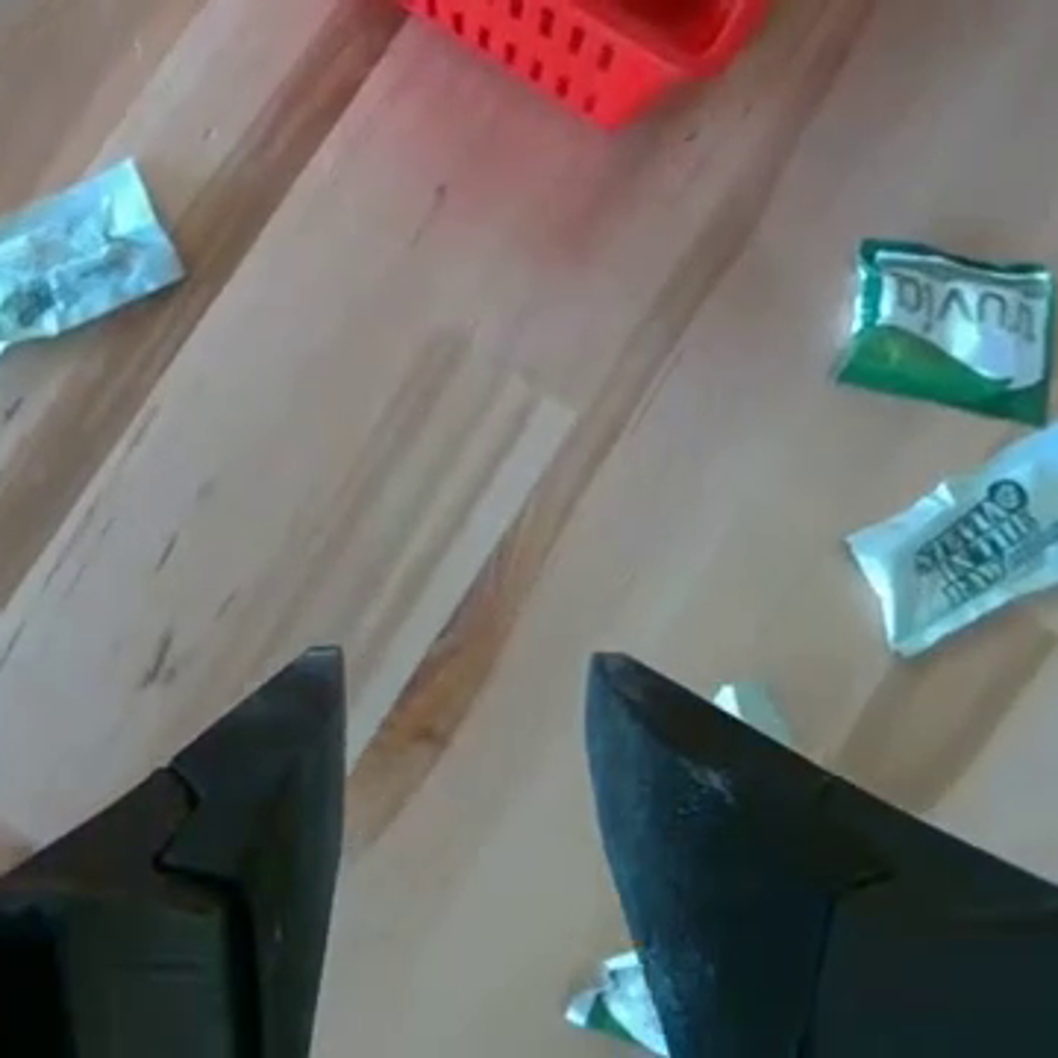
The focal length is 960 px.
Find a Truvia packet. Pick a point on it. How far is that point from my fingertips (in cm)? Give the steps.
Where the fingertips would meet: at (480, 703), depth ≈ 11.0 cm
Truvia packet: at (956, 312), depth ≈ 22.3 cm
Forward = object depth − fingertip depth = 22.3 − 11.0 = 11.3 cm
Right of the fingertips ≈ 12.3 cm
Down from the fingertips ≈ -7.2 cm
Straight-line distance = √(forward² + right² + down²) = √(11.3² + 12.3² + (-7.2)²) = 18.2 cm
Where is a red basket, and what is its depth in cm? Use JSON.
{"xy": [603, 54], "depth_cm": 18.8}
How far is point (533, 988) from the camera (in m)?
0.22
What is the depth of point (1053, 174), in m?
0.23
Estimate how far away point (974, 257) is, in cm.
22.9
